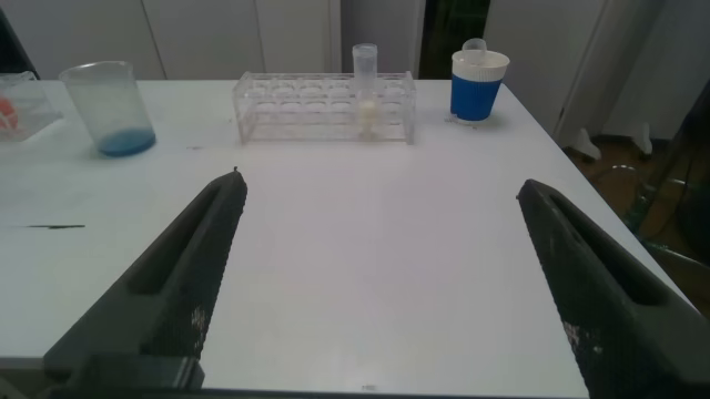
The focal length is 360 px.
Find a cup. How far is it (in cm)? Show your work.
Pixel: (479, 67)
Endpoints: (453, 73), (497, 89)
Size in the image = sqrt((497 - 453)^2 + (89 - 73)^2) = 47 px
True size: about 6.5 cm
Depth = focal length * true size / size in the image = 360 * 6.5 / 47 = 49.8 cm
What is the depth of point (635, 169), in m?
1.651
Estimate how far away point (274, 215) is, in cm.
38.0
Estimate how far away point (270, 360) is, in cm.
26.0
